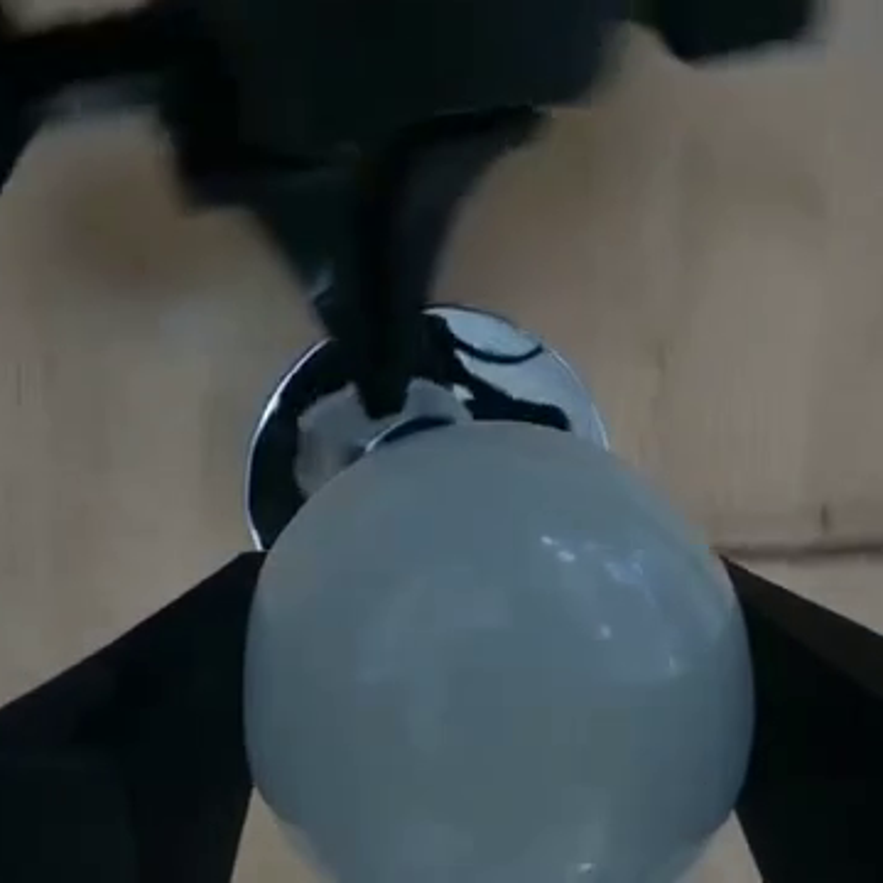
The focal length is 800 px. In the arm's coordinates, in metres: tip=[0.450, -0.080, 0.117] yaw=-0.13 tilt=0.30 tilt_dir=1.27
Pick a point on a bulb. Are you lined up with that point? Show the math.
Bulb: at (501, 700)
Where the gripper would land: (477, 581)
Gap right in the picture ≈ -0.003 m
Gap up in the picture ≈ -0.003 m
Picture right, in the arm's axes = (cos(yaw), sin(yaw)) = (cos(-0.13), sin(-0.13)) = (0.992, -0.130)
Picture up, in the arm's axes = (-sin(yaw), cos(yaw)) = (0.130, 0.992)
Move = gap right × picture right + gap up × picture up = -0.003 × (0.992, -0.130) + (-0.003) × (0.130, 0.992) = (-0.003, -0.003) m
Goal = tip + move = (0.450, -0.080) + (-0.003, -0.003) = (0.447, -0.083) m
Distance to move = √((-0.003)² + (-0.003)²) = 0.004 m
Lined up (within 0.02 m)? 0.004 < 0.02, so yes
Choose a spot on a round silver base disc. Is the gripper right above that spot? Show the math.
Round silver base disc: at (315, 432)
Where the gripper would land: (477, 581)
Gap right in the picture ≈ -0.028 m
Gap up in the picture ≈ 0.014 m
Picture right, in the arm's axes = (cos(yaw), sin(yaw)) = (cos(-0.13), sin(-0.13)) = (0.992, -0.130)
Picture up, in the arm's axes = (-sin(yaw), cos(yaw)) = (0.130, 0.992)
Move = gap right × picture right + gap up × picture up = -0.028 × (0.992, -0.130) + 0.014 × (0.130, 0.992) = (-0.026, 0.018) m
Goal = tip + move = (0.450, -0.080) + (-0.026, 0.018) = (0.424, -0.062) m
Distance to move = √((-0.026)² + 0.018²) = 0.032 m
Lined up (within 0.02 m)? 0.032 ≥ 0.02, so no
